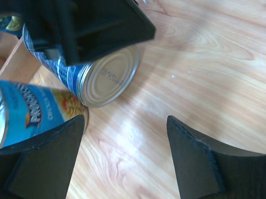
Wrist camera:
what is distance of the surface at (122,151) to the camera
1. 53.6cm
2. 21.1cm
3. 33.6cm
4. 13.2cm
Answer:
2.
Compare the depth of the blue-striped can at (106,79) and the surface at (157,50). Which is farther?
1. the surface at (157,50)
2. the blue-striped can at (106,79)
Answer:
1.
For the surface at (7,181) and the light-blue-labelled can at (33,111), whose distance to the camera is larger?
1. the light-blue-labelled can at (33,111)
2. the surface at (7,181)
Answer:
1.
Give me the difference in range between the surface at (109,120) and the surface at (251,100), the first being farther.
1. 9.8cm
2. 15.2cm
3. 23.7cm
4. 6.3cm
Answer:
4.
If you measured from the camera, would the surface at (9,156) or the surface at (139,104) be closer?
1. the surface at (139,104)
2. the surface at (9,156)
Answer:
2.
